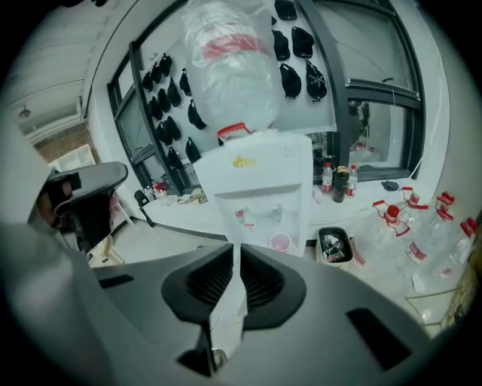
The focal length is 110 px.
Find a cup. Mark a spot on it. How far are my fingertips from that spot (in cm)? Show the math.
Where the fingertips would meet: at (233, 243), depth ≈ 10.7 cm
Cup: at (281, 242), depth ≈ 40.6 cm
Ahead = object depth - fingertip depth = 40.6 - 10.7 = 29.9 cm
Right of the fingertips ≈ 16.6 cm
Down from the fingertips ≈ 15.2 cm
Total distance = √(ahead² + right² + down²) = √(29.9² + 16.6² + 15.2²) = 37.4 cm
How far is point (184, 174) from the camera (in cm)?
131.2
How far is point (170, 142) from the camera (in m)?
1.067
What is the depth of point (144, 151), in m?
1.167
